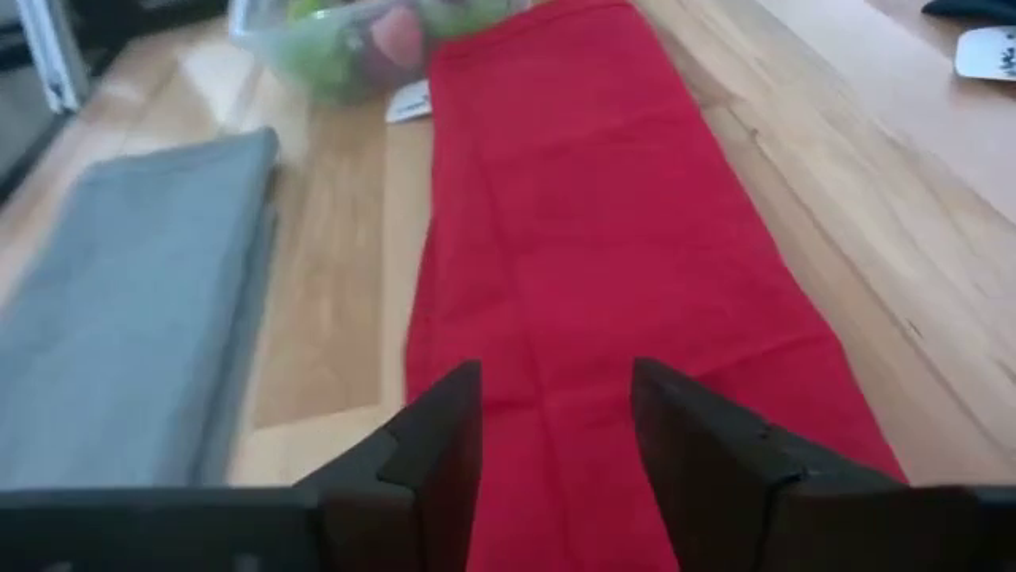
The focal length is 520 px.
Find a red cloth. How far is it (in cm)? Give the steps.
Position in the image: (600, 259)
Edges: (406, 371), (760, 223)
Apparent span = √((760 − 406)² + (371 − 223)²) = 384 px
Real span ≈ 13.3 cm
Depth = focal length × real span ÷ apparent span = 520 × 13.3 ÷ 384 = 18.0 cm
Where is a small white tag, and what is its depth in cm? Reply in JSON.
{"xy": [410, 100], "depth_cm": 28.5}
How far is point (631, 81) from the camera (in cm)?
23.9
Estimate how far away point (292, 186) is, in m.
0.257
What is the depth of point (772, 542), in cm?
5.9
